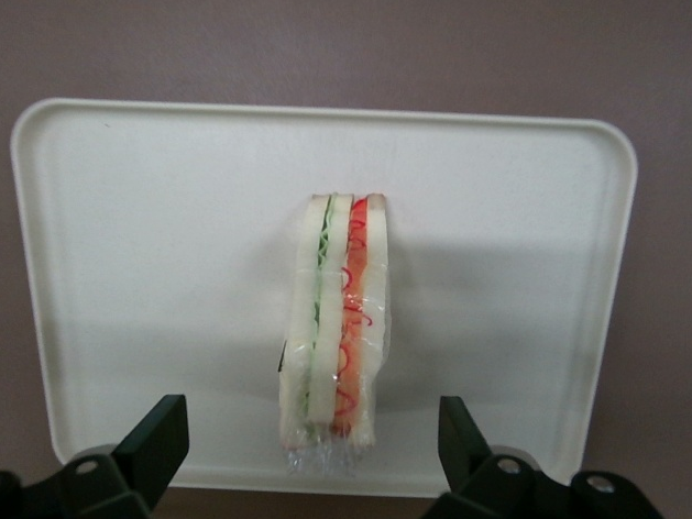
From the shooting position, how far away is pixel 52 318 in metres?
0.292

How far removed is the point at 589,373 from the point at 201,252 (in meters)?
0.278

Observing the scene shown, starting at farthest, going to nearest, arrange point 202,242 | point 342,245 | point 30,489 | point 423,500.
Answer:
point 423,500 > point 202,242 > point 342,245 > point 30,489

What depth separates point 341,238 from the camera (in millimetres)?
249

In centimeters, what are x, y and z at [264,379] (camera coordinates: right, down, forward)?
(-5.7, 8.5, 30.0)

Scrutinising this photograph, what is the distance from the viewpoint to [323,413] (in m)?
0.194

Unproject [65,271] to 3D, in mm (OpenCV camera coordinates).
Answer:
(-188, 8, 285)

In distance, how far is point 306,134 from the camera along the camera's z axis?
0.265 m

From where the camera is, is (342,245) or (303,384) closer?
(303,384)

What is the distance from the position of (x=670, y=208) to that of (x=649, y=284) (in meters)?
0.051

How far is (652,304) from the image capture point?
0.285 m

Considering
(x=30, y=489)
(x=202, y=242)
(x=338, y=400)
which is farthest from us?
(x=202, y=242)

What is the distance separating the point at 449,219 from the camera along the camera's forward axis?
0.899 feet

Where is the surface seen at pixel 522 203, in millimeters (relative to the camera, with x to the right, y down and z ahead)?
(112, -35, 271)

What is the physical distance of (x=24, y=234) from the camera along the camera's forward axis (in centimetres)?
27.4

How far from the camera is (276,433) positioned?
0.309m

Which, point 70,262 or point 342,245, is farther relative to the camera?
point 70,262

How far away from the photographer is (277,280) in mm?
285

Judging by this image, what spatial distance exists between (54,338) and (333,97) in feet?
0.821

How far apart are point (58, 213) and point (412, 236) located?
0.754ft

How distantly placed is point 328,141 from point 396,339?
138mm

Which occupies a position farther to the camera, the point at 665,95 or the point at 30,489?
the point at 665,95

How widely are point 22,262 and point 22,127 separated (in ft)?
0.291
